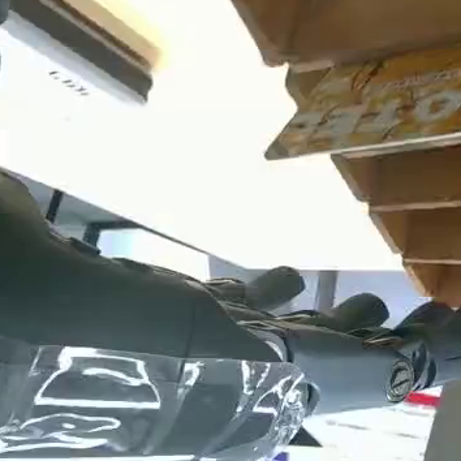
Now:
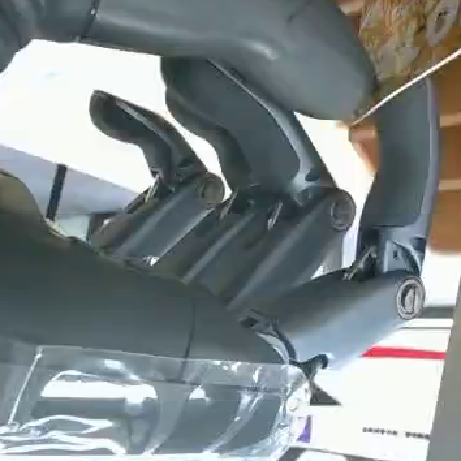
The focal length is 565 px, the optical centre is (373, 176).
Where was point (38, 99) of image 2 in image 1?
[48, 133]
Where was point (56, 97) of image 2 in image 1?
[66, 133]
